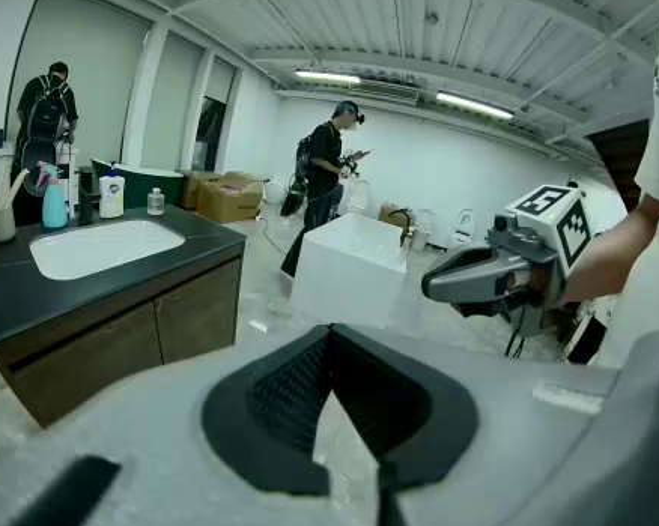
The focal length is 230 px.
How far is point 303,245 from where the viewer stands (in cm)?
160.5

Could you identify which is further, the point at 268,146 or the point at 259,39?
the point at 268,146

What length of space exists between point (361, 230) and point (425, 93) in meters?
3.272

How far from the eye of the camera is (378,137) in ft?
13.384

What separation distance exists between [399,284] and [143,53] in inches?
157.89

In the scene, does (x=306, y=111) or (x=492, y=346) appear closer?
(x=492, y=346)

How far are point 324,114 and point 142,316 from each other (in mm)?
5122

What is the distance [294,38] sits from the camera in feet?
7.658

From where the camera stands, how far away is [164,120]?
247.4cm

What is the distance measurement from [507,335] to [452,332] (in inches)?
27.81

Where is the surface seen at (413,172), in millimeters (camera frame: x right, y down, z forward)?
(1682, -1760, 4112)

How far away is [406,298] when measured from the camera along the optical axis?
2316mm

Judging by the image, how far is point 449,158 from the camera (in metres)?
3.823

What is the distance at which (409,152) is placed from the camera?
400.1cm

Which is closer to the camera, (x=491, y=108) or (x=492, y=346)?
(x=492, y=346)

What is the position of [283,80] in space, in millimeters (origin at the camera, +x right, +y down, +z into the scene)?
(-1012, -3996, 3929)

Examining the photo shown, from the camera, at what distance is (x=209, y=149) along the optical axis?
3.675m

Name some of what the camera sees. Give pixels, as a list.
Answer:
- counter (81, 293)
